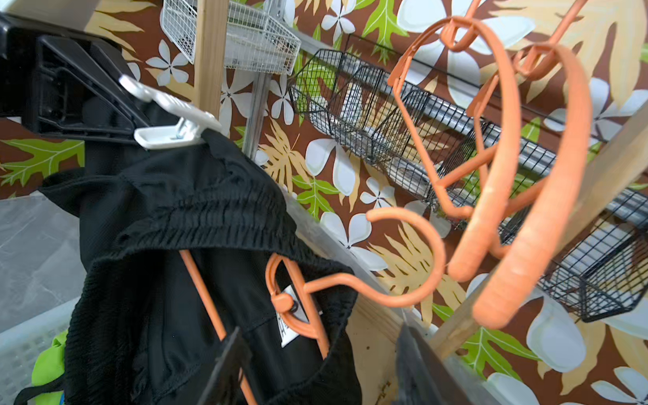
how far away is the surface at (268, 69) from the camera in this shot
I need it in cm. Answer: 62.4 cm.
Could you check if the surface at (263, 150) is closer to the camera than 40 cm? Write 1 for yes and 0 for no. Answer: 0
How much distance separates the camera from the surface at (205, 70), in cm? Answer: 43.9 cm.
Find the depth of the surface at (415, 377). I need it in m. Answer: 0.082 m.
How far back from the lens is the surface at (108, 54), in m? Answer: 0.191 m.
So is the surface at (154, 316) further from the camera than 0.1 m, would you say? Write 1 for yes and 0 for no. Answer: 1
